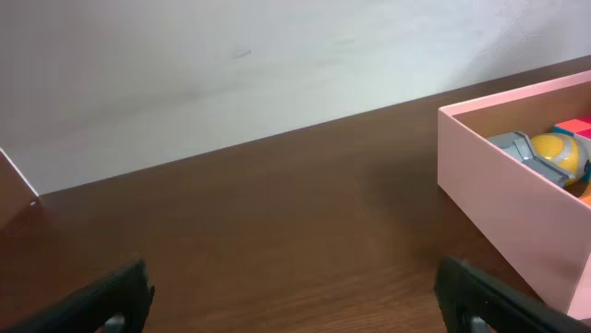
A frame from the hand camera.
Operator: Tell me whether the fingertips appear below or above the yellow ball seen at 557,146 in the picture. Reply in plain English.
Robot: In the picture, the fingertips are below the yellow ball seen at 557,146.
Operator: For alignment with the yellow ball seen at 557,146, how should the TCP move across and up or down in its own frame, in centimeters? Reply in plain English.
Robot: The gripper should go 26.0 centimeters to the right and 3.9 centimeters down.
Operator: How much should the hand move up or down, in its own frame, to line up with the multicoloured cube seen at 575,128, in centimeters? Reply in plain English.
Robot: It's 3.1 centimeters down.
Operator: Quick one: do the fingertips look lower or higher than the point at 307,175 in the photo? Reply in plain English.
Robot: The fingertips are lower in the photo.
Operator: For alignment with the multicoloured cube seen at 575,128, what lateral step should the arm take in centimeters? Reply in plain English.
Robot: 30.2 centimeters to the right, more or less.
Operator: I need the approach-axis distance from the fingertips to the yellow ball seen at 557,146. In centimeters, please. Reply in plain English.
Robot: 20.5 centimeters forward.
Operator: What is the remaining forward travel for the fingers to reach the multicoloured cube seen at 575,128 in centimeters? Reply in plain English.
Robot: 23.7 centimeters in the pointing direction.
